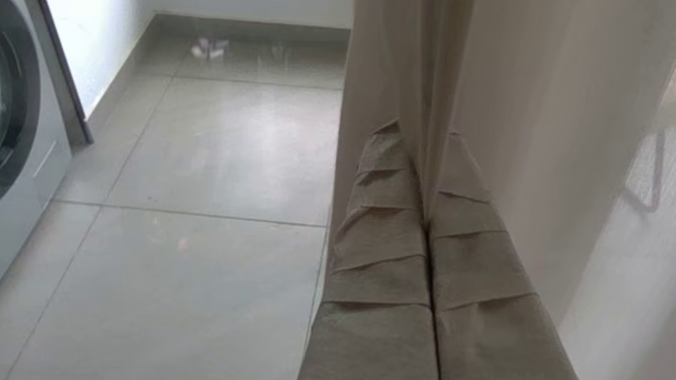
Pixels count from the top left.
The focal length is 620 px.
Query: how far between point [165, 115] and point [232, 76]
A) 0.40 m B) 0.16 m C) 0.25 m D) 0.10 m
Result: C
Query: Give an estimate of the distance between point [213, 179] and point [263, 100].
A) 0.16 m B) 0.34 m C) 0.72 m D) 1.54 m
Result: B
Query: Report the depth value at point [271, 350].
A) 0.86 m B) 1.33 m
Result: B
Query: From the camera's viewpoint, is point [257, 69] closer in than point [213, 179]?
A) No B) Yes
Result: A
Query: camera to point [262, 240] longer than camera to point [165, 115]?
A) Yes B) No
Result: B
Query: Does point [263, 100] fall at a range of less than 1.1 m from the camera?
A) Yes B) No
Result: B
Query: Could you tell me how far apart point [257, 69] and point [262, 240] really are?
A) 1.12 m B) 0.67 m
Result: B
